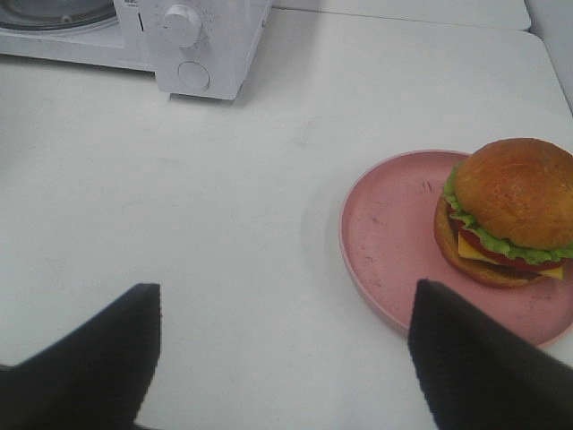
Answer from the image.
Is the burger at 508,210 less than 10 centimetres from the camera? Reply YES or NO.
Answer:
NO.
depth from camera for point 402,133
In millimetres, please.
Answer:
511 millimetres.
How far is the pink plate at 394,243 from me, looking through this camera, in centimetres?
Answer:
40.9 centimetres.
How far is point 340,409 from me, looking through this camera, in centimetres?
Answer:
32.2 centimetres.
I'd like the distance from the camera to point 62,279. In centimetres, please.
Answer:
38.1 centimetres.
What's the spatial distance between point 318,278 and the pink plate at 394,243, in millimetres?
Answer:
79 millimetres.
